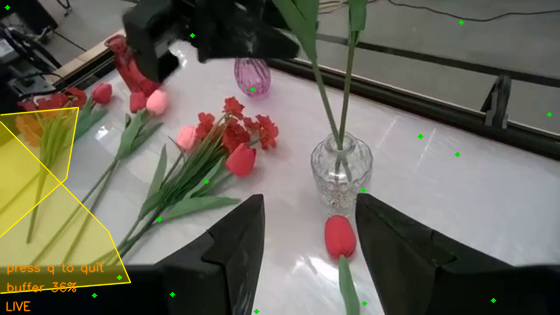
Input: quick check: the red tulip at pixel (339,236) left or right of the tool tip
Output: right
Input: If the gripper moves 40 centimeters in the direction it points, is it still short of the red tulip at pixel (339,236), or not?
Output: Nope.
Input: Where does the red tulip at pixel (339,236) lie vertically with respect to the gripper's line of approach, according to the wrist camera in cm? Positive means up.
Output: -12.4
